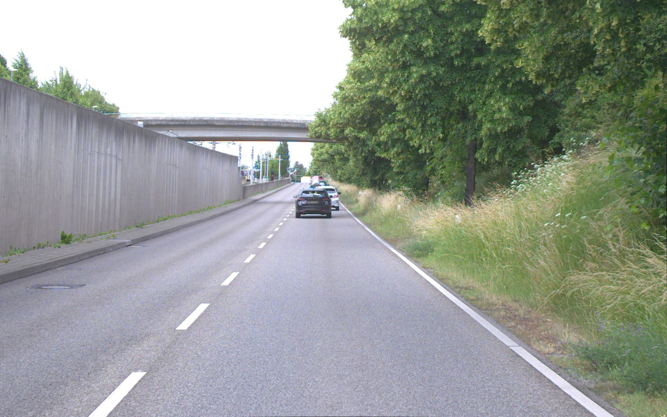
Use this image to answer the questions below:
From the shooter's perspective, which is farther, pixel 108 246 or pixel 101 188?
pixel 101 188

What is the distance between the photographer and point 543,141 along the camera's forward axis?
3587cm

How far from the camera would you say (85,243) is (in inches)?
1102

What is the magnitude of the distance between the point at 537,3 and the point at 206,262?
42.2 feet

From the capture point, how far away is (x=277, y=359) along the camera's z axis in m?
10.8

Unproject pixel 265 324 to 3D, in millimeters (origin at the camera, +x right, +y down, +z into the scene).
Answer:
(-742, 1352, 13493)

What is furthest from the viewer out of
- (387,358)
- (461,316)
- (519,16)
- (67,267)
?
(67,267)

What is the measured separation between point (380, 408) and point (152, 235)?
2606 centimetres

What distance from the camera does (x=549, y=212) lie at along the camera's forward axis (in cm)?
1936

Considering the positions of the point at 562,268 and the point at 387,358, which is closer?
the point at 387,358

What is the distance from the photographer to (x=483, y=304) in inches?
635

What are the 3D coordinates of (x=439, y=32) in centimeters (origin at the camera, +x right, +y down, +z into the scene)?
(293, -458, 3208)

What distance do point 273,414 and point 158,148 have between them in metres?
34.2

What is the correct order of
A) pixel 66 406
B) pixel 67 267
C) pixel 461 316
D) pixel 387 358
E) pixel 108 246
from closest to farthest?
pixel 66 406 → pixel 387 358 → pixel 461 316 → pixel 67 267 → pixel 108 246

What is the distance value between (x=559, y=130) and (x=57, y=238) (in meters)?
15.2

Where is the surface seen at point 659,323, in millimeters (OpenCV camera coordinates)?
(2778, 1001, 10073)

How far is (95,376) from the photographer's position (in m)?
9.78

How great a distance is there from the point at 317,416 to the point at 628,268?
474cm

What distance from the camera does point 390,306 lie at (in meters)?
15.7

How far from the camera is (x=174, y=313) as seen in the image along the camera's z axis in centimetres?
1465

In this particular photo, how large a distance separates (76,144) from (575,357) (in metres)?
19.0

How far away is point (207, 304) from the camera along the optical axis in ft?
51.5

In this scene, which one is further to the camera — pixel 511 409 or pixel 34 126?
pixel 34 126
